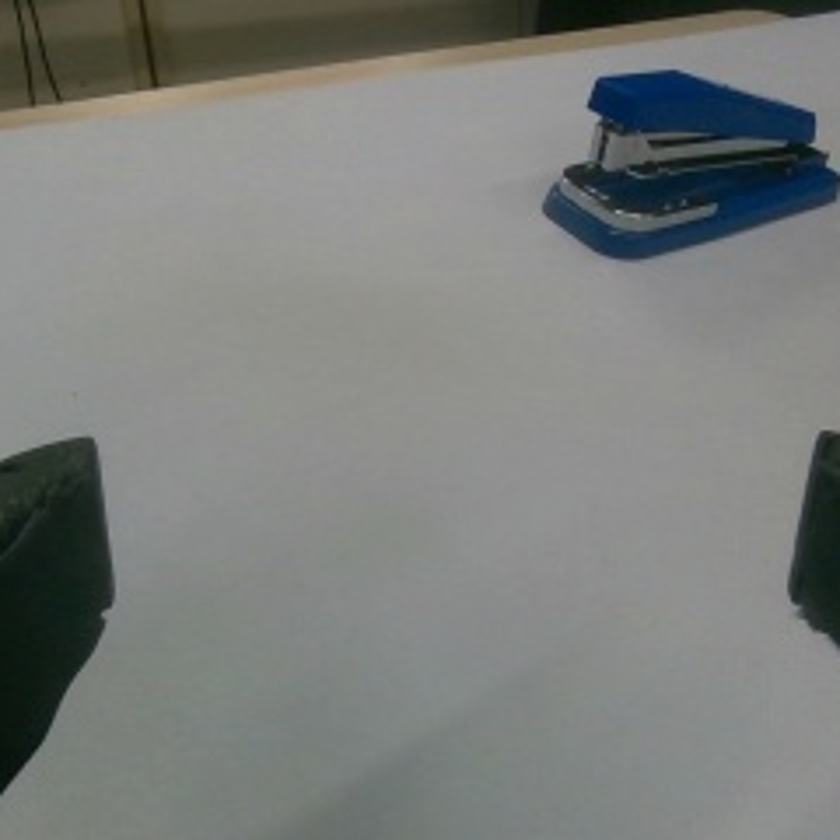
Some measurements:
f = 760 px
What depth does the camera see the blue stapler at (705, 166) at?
307 millimeters

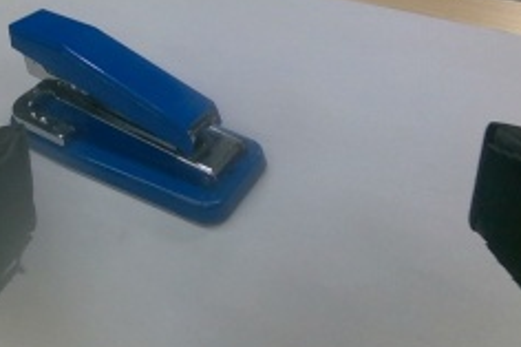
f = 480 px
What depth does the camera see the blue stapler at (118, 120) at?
222 millimeters

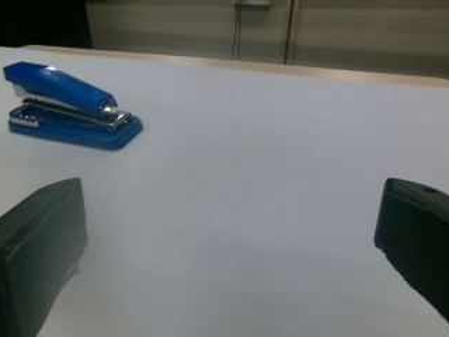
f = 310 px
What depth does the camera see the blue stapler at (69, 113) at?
277 millimeters

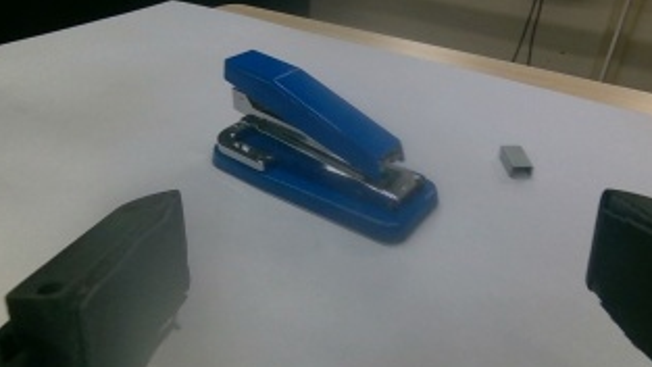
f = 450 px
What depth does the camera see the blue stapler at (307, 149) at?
244 millimeters

